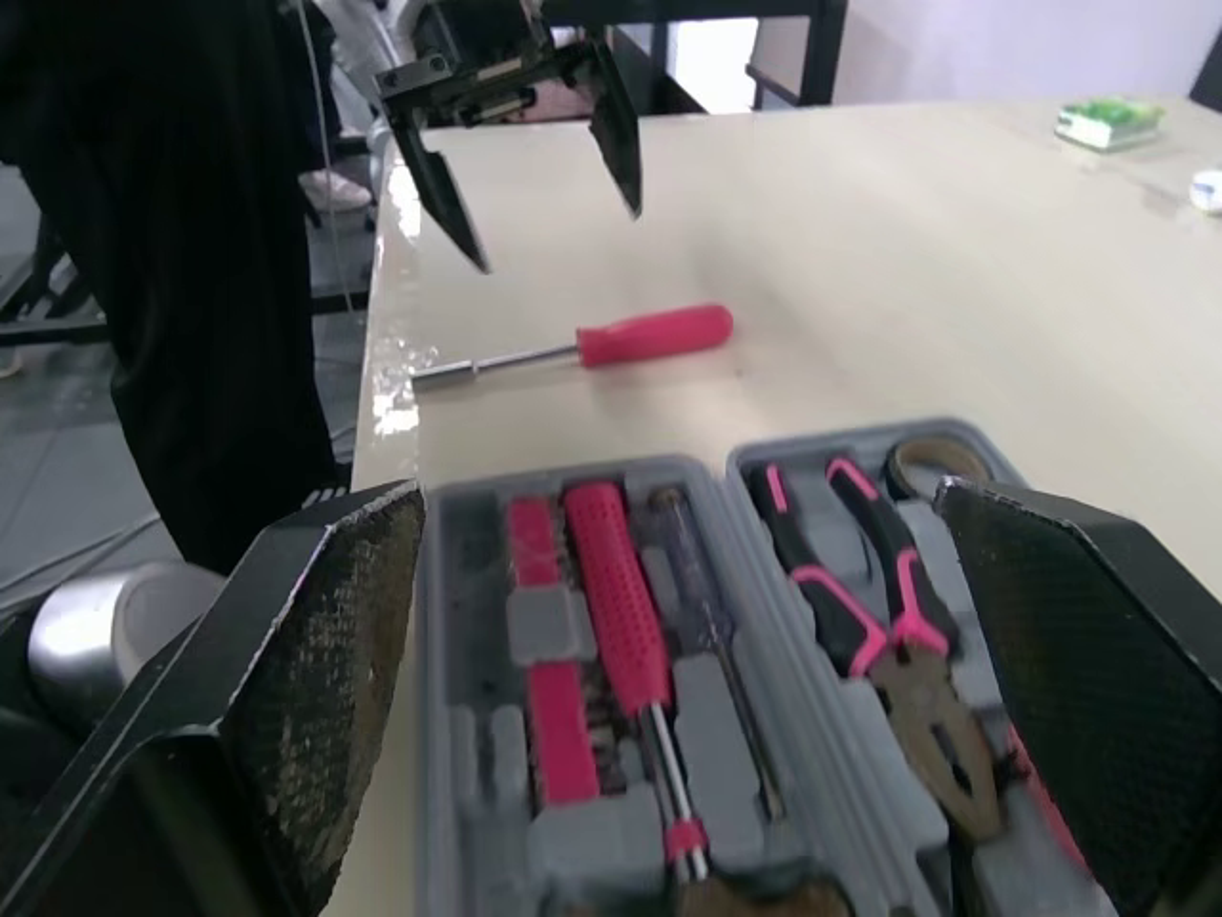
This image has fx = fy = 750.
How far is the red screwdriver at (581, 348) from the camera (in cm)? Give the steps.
Actual size ~ 17.5 cm
Endpoints: (414, 378), (731, 322)
Size in the image = sqrt((731 - 414)**2 + (378 - 322)**2) = 322 px
Depth = focal length * actual size / size in the image = 750 * 17.5 / 322 = 40.8 cm
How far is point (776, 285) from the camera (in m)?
0.462
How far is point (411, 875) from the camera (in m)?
0.216
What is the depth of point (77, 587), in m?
0.348
